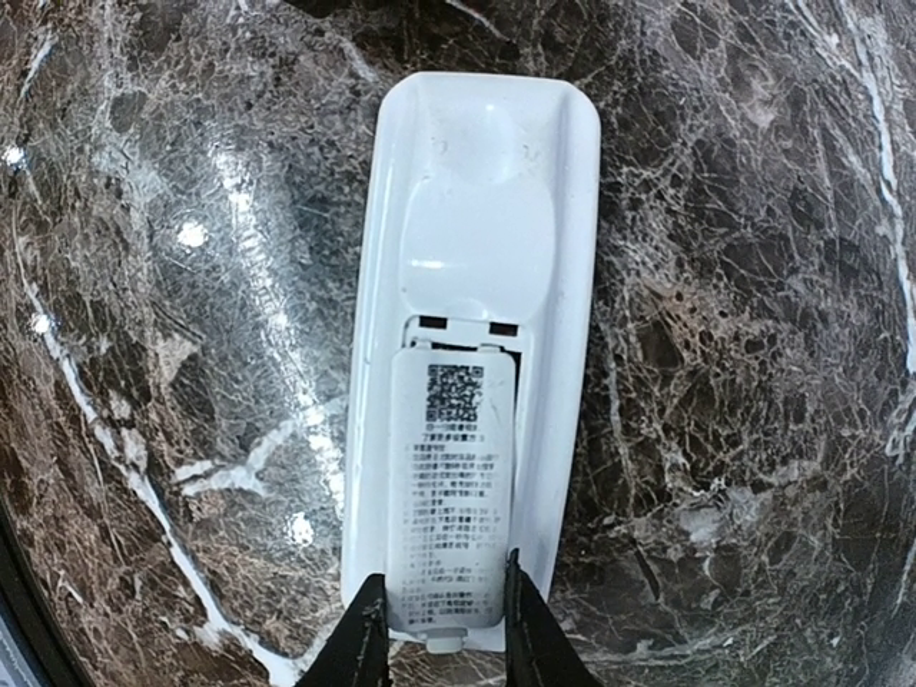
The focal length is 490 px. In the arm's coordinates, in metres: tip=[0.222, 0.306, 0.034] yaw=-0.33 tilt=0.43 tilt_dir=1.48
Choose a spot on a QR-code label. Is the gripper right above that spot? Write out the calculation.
QR-code label: at (452, 385)
Going straight down, the gripper lands at: (446, 593)
Offset right in the image ≈ 0.002 m
Offset up in the image ≈ 0.044 m
Image right, in the arm's axes = (cos(yaw), sin(yaw)) = (cos(-0.33), sin(-0.33)) = (0.946, -0.324)
Image up, in the arm's axes = (-sin(yaw), cos(yaw)) = (0.324, 0.946)
Move = offset right * image right + offset up * image up = 0.002 * (0.946, -0.324) + 0.044 * (0.324, 0.946) = (0.016, 0.041) m
New position = tip + move = (0.222, 0.306) + (0.016, 0.041) = (0.238, 0.347) m
Distance to move = sqrt(0.016^2 + 0.041^2) = 0.044 m
Lined up (within 0.02 m)? 0.044 >= 0.02, so no
